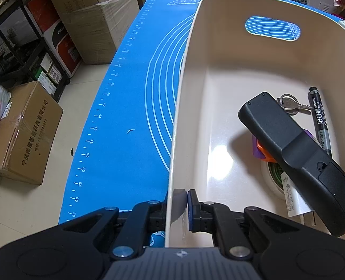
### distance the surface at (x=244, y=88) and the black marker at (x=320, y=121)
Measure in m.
Best guess: 0.119 meters.

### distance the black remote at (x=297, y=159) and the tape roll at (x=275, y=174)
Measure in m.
Best guess: 0.038 meters.

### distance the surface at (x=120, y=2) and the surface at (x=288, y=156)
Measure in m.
Best guess: 0.993 meters.

